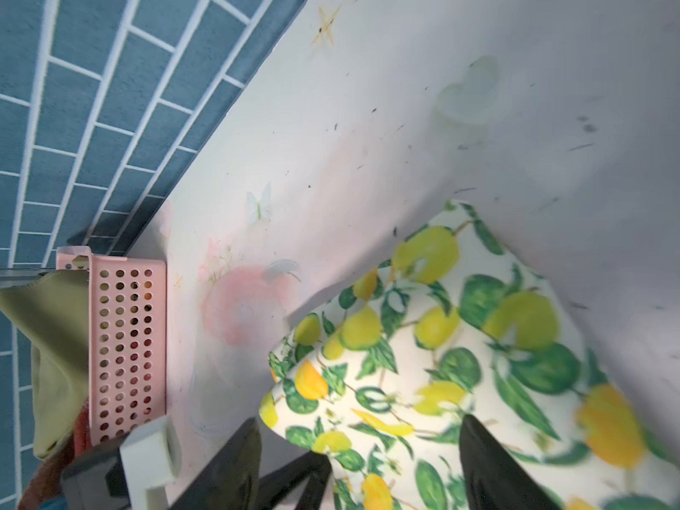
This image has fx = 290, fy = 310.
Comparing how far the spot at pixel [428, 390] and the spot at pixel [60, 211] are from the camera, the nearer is the spot at pixel [428, 390].
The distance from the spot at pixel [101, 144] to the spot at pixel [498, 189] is 17 in.
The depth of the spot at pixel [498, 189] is 6 in.
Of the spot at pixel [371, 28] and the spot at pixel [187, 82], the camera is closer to the spot at pixel [371, 28].
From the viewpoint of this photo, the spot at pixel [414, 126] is 7 in away.
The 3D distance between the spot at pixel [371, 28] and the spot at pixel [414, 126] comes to 3 in.
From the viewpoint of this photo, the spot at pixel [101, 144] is 14 in away.
